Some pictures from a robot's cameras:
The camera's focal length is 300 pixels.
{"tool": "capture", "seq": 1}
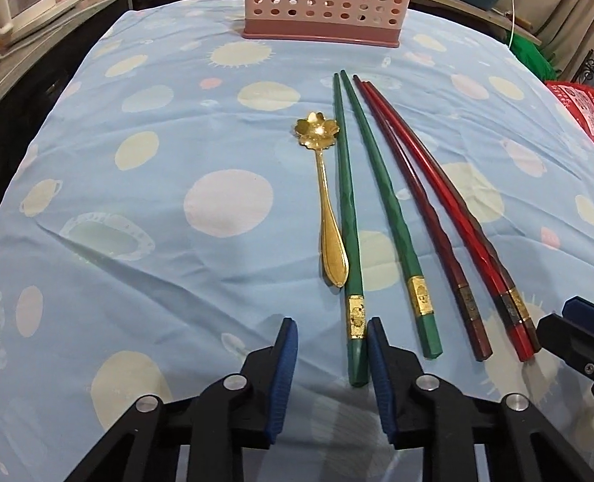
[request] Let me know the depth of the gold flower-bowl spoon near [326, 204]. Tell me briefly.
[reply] Somewhere near 159mm.
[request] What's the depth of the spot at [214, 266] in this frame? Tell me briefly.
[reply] Approximately 139mm.
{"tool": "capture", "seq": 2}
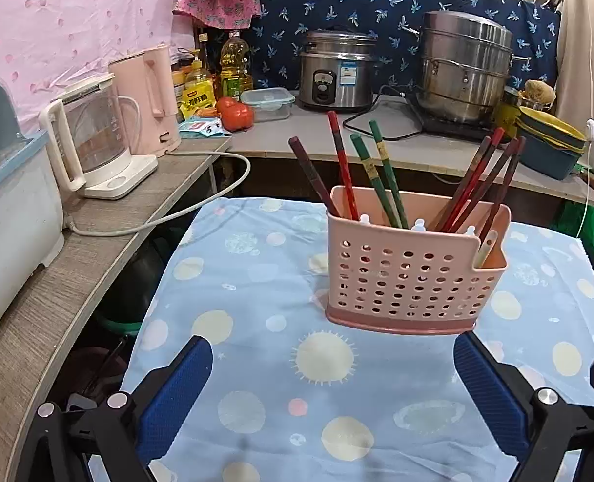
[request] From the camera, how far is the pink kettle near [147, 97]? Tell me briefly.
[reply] Estimated at 507mm.
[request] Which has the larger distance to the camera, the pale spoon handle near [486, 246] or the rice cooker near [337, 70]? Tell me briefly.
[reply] I'd go with the rice cooker.
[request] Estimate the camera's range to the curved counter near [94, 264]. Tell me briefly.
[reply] 343mm or so.
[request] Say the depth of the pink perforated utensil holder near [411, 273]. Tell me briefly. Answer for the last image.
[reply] 262mm, roughly.
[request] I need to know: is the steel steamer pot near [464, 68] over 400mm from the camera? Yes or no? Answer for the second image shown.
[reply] Yes.
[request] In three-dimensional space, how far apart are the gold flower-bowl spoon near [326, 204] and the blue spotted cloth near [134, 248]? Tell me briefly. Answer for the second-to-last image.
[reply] Estimated: 105mm.
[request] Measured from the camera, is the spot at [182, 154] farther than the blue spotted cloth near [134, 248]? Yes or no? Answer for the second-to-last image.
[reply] Yes.
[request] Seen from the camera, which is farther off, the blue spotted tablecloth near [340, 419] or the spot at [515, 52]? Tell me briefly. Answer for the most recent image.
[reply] The spot at [515, 52], by depth.
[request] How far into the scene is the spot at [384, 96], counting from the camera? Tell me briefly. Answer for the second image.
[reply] 1035mm or so.
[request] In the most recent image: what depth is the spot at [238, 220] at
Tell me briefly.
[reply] I'd say 503mm.
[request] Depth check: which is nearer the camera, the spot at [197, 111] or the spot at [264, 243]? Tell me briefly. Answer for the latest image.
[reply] It looks like the spot at [264, 243] is nearer.
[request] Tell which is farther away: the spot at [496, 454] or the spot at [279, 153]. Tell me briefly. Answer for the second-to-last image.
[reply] It's the spot at [279, 153].
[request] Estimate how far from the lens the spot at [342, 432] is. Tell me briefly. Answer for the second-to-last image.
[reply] I'd say 103mm.
